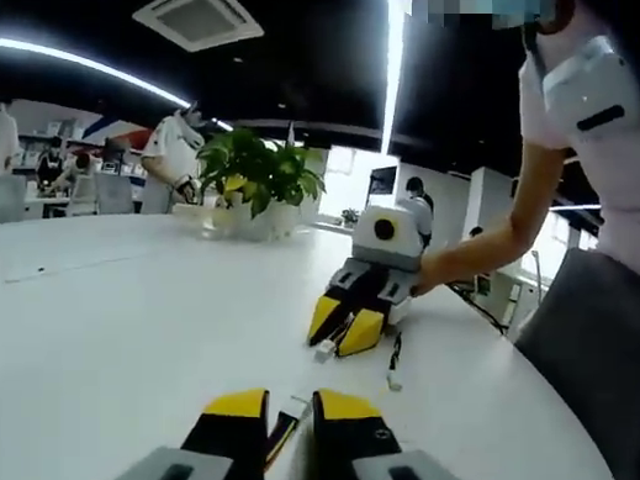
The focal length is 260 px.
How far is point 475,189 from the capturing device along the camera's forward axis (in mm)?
4532

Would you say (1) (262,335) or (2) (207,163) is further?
(2) (207,163)

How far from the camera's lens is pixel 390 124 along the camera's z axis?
12.035 ft

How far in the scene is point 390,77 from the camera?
88.34 inches

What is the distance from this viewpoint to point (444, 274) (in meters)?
0.320

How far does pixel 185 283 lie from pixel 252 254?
248 mm

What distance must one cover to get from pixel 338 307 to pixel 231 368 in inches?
4.30

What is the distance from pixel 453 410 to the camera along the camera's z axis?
129mm

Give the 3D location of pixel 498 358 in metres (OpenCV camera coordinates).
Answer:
(0.205, 0.122, 0.217)

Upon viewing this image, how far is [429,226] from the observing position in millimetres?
279

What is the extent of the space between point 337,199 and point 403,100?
262.4 centimetres

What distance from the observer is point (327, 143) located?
5474 millimetres

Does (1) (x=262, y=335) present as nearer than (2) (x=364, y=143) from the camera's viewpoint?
Yes

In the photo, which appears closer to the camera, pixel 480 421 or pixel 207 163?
pixel 480 421

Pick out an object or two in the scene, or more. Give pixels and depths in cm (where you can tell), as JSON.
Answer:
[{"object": "tabletop", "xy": [88, 321], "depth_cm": 13.4}, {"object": "white-plug cable", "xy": [287, 416]}, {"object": "white table", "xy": [62, 321]}]

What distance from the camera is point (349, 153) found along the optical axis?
17.702 feet

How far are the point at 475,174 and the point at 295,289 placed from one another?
18.205 ft

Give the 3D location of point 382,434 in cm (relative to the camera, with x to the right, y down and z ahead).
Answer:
(2.3, 6.4, 6.8)
